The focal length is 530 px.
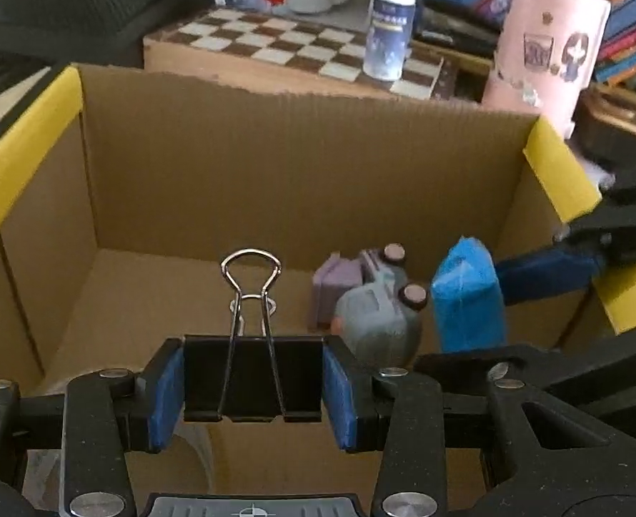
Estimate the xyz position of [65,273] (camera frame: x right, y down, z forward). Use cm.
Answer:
(-12.2, 0.9, 23.9)

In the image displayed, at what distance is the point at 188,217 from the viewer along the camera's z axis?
275mm

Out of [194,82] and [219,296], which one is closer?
[194,82]

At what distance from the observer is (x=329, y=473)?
8.53 inches

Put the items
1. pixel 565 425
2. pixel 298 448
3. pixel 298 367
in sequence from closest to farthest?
pixel 565 425
pixel 298 367
pixel 298 448

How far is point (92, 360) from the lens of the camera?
0.238 m

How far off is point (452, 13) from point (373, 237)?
0.373 meters

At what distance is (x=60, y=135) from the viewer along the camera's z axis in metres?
0.210

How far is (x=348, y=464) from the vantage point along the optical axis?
22.1 cm

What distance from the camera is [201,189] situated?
0.264 m

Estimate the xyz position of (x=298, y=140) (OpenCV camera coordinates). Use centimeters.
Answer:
(-0.9, -5.5, 24.6)

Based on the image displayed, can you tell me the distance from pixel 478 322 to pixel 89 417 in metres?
0.129

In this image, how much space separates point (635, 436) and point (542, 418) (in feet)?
0.089

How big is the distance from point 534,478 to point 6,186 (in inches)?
7.18

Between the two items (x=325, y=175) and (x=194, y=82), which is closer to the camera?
(x=194, y=82)

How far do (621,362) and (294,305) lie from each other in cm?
19.3

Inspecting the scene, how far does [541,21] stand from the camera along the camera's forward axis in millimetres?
363

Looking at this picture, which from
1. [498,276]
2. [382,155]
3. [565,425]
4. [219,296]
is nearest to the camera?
[565,425]

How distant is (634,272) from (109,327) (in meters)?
0.236

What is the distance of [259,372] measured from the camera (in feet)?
0.451

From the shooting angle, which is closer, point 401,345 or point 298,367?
point 298,367

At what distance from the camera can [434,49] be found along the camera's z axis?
0.523 m

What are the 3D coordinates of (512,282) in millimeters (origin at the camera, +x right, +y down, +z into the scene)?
(70, 9, 183)
